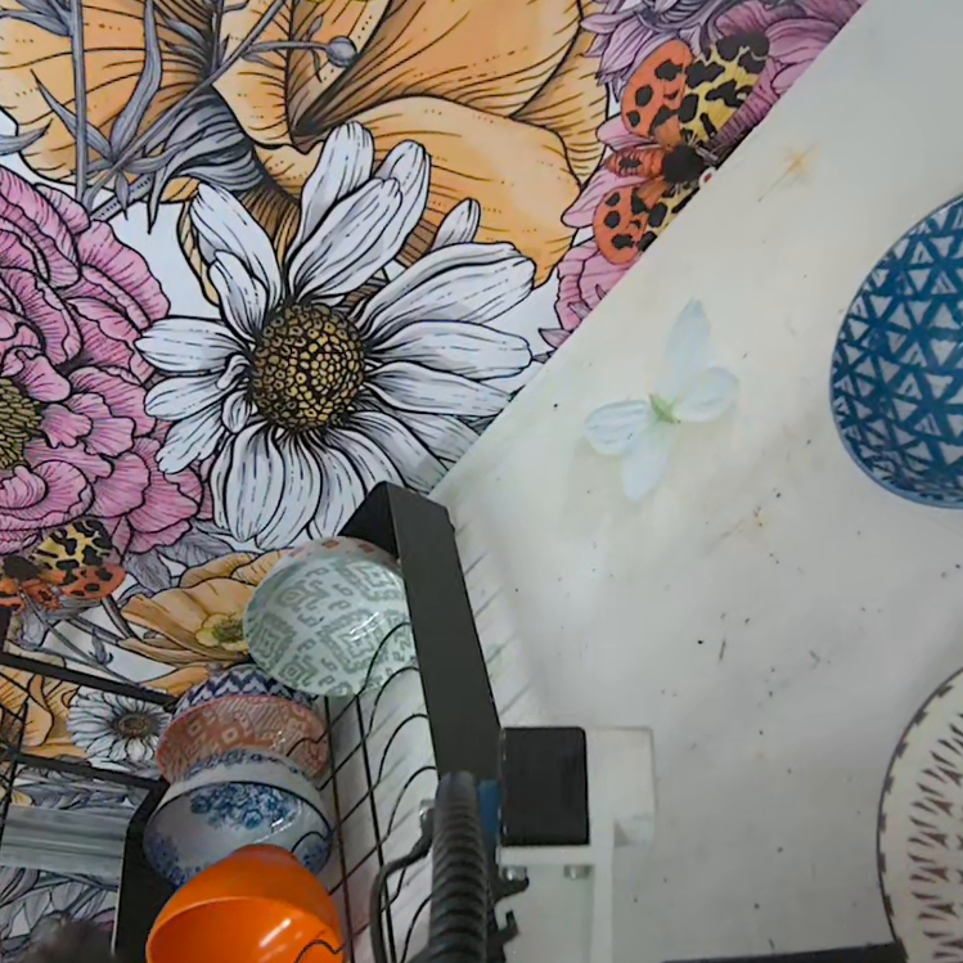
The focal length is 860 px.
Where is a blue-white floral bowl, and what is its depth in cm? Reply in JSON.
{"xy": [247, 800], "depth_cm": 54.4}
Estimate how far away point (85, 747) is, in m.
0.85
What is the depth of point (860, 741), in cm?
34.4
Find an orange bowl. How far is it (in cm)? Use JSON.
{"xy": [247, 928], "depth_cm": 53.1}
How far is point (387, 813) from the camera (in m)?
0.53
